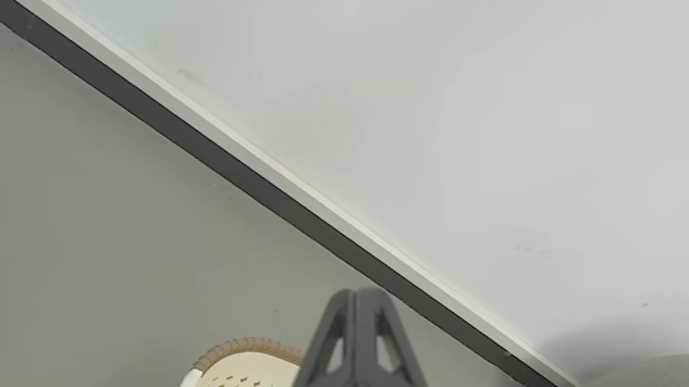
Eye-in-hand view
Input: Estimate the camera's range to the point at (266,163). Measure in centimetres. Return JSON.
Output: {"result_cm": 70.2}
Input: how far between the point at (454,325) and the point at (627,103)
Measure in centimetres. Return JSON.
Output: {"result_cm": 39.4}
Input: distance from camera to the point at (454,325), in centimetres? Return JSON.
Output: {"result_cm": 81.0}
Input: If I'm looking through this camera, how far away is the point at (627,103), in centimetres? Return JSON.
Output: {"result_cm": 60.0}
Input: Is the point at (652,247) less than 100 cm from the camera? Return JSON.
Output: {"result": true}
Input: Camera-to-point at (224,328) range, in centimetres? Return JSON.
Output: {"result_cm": 58.3}
